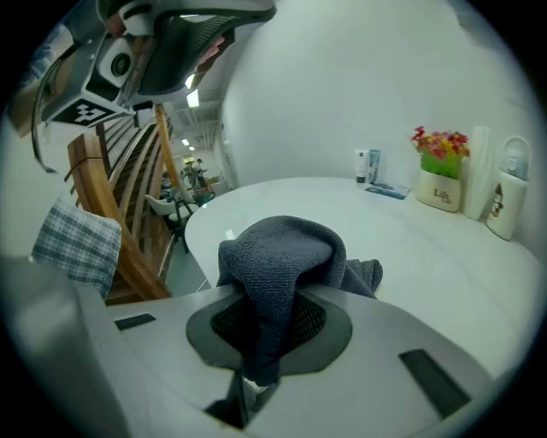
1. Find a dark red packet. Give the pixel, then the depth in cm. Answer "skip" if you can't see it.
skip
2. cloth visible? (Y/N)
Y.
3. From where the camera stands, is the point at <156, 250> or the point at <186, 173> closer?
The point at <156, 250>.
